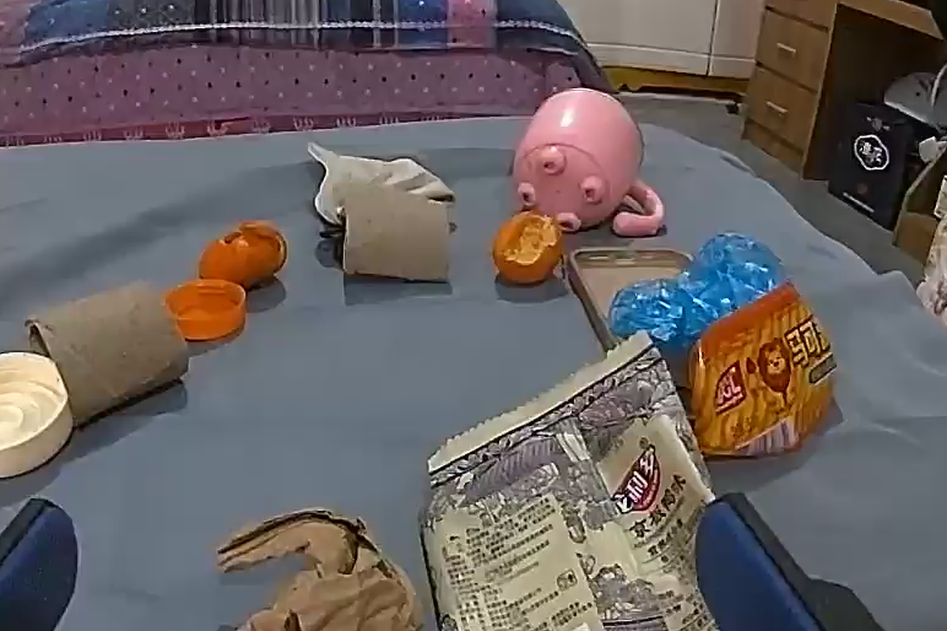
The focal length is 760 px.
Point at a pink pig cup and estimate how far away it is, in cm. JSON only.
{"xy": [579, 158], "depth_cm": 43.0}
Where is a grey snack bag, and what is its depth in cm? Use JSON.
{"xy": [567, 594], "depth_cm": 19.5}
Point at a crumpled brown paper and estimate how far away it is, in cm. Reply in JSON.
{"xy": [324, 594], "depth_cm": 18.3}
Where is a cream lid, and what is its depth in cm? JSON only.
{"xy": [3, 416], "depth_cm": 27.7}
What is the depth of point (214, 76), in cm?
124.4
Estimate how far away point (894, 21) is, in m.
1.605
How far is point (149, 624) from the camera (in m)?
0.210
